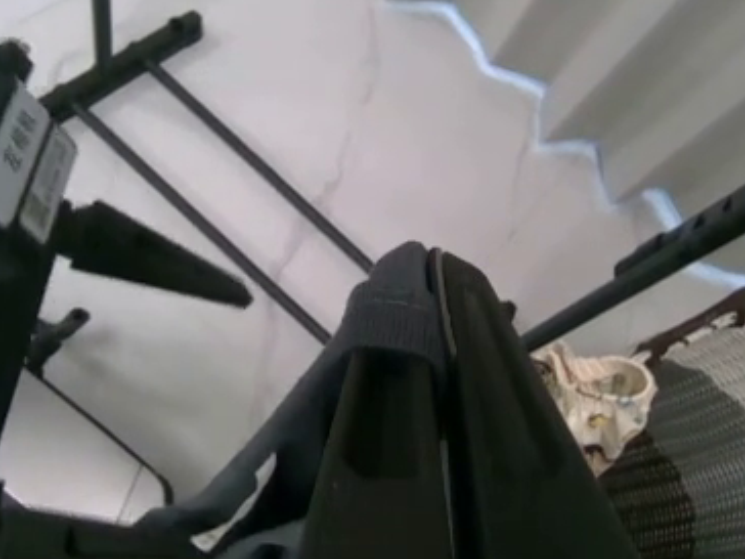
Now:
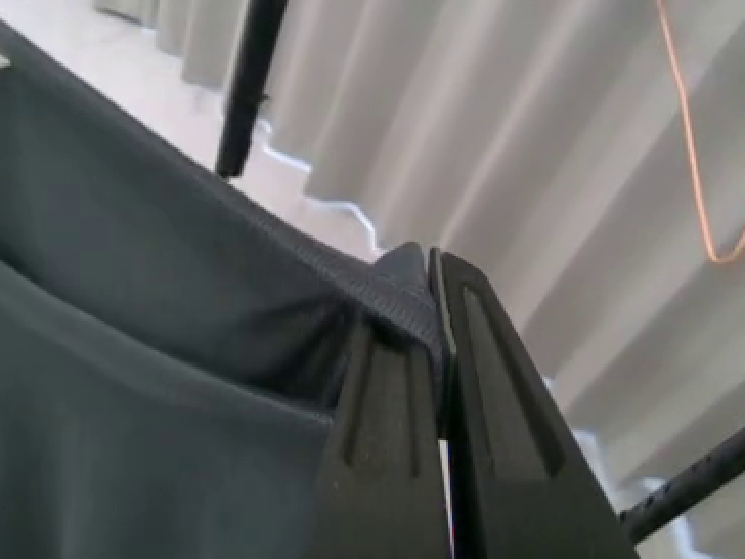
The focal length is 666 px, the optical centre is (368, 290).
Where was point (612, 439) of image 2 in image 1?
[613, 149]
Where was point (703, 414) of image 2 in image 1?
[725, 114]
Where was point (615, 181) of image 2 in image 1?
out of view
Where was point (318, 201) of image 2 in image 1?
out of view
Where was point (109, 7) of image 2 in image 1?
out of view
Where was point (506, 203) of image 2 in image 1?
out of view
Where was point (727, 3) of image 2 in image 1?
out of view
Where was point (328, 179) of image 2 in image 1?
out of view
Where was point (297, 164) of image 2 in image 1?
out of view
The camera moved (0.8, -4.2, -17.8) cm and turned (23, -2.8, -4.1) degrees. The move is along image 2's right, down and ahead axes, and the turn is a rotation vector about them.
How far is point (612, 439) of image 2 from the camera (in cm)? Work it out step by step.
Match in image 1: (613, 149)
Lens distortion: small
Without the rotation = (613, 149) rotated by (-23, 2.8, 4.1) degrees = (651, 439)
Parallax in x = 651 − 612 = 39 px
Pixels from centre = 651 − 368 = 283 px
Depth = (focal length × move right − pixels from centre × move ahead) ÷ parallax = (666 × 0.8 − 283 × (-17.8)) ÷ 39 = (532.8 − (-5037.4)) ÷ 39 = 5570.2 ÷ 39 = 142.8 cm
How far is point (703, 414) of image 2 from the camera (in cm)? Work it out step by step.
Match in image 1: (725, 114)
Lens distortion: small
Without the rotation = (725, 114) rotated by (-23, 2.8, 4.1) degrees = (764, 412)
Parallax in x = 764 − 703 = 61 px
Pixels from centre = 764 − 368 = 396 px
Depth = (focal length × move right − pixels from centre × move ahead) ÷ parallax = (666 × 0.8 − 396 × (-17.8)) ÷ 61 = (532.8 − (-7048.8)) ÷ 61 = 7581.6 ÷ 61 = 124.3 cm
